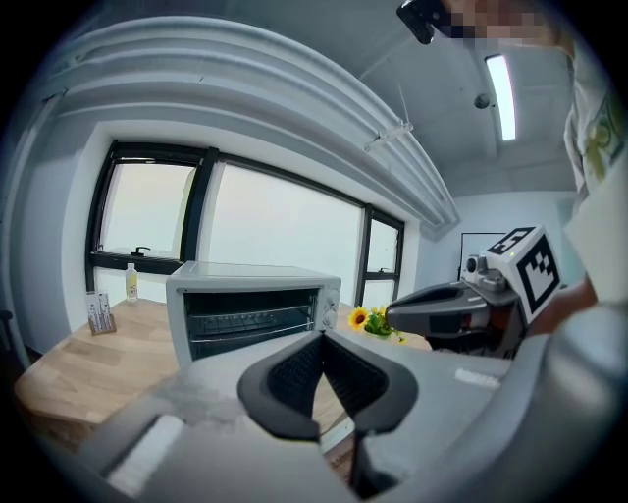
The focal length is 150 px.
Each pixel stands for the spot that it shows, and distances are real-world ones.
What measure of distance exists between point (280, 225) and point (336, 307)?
96.9cm

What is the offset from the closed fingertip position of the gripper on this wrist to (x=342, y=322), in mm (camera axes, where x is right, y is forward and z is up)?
(118, 603, -287)

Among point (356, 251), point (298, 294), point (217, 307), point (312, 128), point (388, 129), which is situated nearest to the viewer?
point (217, 307)

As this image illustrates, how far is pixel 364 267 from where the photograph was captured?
169.0cm

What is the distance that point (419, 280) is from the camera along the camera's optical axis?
6.754 ft

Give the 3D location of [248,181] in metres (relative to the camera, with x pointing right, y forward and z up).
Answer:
(-0.562, 1.062, 0.606)

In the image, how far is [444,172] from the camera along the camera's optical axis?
214.8cm

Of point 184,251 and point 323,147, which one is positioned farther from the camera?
point 323,147

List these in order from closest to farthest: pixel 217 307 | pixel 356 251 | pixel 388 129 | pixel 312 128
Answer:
pixel 217 307 → pixel 388 129 → pixel 312 128 → pixel 356 251

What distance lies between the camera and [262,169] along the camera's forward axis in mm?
1065

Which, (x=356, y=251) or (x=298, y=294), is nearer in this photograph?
(x=298, y=294)

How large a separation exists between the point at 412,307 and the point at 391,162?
1434 millimetres

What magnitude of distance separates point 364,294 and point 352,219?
929 millimetres

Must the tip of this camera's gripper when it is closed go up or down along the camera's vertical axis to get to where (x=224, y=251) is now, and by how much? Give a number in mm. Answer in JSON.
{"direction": "up", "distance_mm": 91}

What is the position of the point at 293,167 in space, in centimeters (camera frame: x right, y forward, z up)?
(-20.0, 110.7, 73.0)

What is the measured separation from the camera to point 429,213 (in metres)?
2.001

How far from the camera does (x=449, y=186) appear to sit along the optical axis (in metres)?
2.084

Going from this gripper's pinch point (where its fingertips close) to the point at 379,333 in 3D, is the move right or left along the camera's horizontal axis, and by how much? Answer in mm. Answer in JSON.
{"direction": "right", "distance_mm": 206}

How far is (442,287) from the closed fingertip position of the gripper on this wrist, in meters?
0.158

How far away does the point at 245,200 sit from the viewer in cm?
106.7

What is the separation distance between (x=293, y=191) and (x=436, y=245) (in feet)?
8.597

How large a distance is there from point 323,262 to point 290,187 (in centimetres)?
78.2

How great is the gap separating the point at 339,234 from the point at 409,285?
1407mm

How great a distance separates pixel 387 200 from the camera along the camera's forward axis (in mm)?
1491

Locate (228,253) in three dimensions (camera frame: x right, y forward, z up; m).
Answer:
(-0.686, 1.029, 0.015)

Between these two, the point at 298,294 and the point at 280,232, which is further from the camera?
the point at 280,232

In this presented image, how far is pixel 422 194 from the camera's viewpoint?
5.008ft
